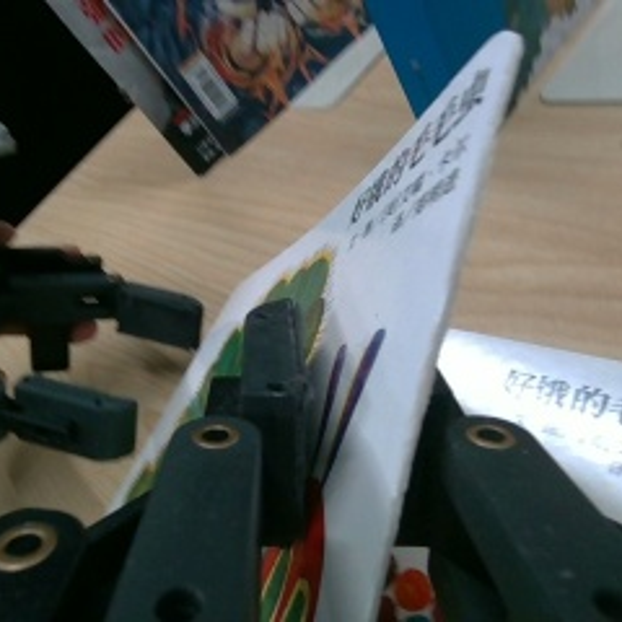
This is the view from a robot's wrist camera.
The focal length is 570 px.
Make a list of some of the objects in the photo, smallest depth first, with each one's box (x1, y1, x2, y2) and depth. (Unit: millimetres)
- colorful comic book: [47, 0, 223, 174]; 369 mm
- colorful comic book: [106, 0, 371, 153]; 370 mm

